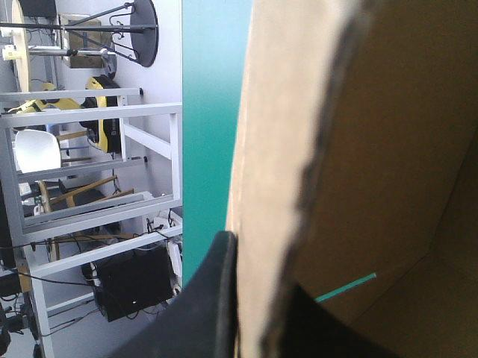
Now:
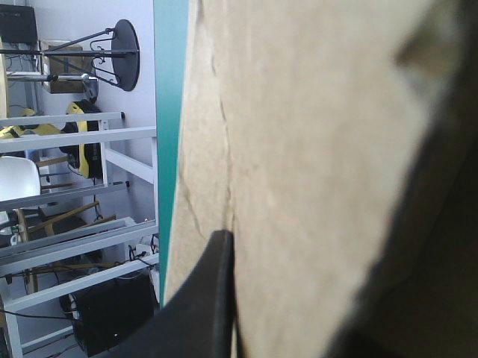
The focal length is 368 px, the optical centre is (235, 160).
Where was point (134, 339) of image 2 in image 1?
on the gripper
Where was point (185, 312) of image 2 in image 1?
on the gripper
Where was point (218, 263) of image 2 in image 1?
on the gripper
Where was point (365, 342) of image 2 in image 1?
on the gripper
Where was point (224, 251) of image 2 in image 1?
on the gripper
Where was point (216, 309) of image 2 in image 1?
on the gripper
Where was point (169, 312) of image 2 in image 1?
on the gripper
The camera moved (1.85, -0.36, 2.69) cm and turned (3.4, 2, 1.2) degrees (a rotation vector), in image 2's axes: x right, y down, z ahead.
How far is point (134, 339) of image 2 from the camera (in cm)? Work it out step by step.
Same point in image 1: it moves with the camera, so can't triangulate
Depth by eye ≈ 6.4 cm
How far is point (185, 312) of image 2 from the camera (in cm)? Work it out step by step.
Same point in image 1: it moves with the camera, so can't triangulate
Depth by eye ≈ 7.3 cm
